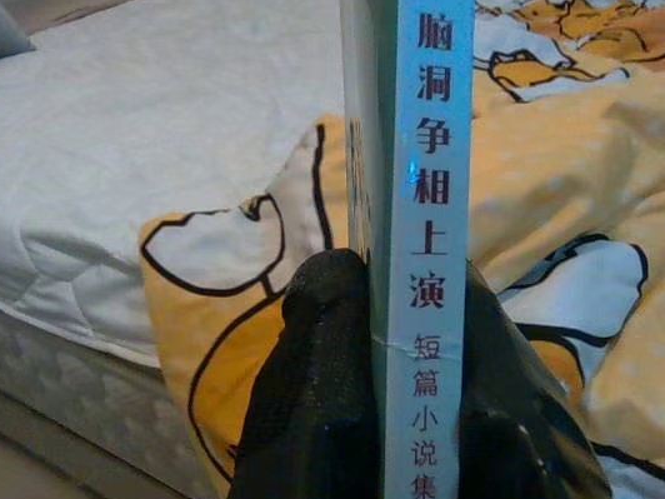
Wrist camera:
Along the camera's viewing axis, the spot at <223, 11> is 1.069 m out.
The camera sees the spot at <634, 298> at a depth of 0.308 m.
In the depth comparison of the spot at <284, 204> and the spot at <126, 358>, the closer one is the spot at <284, 204>.
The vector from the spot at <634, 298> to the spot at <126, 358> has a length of 0.395 m.
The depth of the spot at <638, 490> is 0.257 m.
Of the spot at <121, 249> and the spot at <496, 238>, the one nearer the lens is the spot at <496, 238>.
